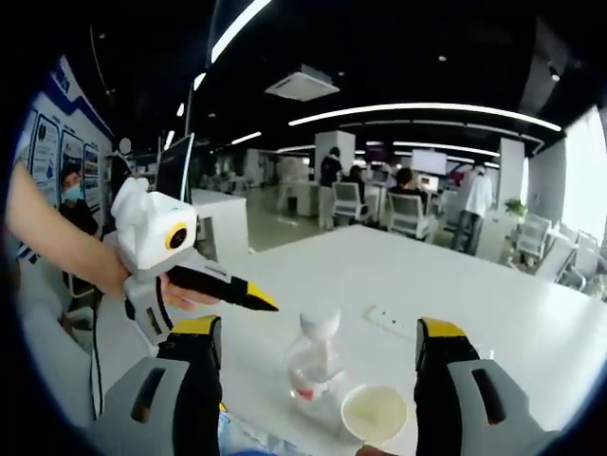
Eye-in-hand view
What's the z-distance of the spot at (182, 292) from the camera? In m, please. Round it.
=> 0.2 meters or so.
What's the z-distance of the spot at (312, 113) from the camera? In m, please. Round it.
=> 4.4 meters or so.
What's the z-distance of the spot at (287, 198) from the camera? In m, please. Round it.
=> 4.8 meters or so.
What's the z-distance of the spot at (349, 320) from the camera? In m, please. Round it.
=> 0.4 meters or so.
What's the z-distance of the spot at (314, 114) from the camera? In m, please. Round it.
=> 4.4 meters or so.
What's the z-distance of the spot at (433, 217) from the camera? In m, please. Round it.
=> 2.4 meters or so.
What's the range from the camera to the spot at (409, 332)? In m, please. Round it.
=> Looks like 0.3 meters.
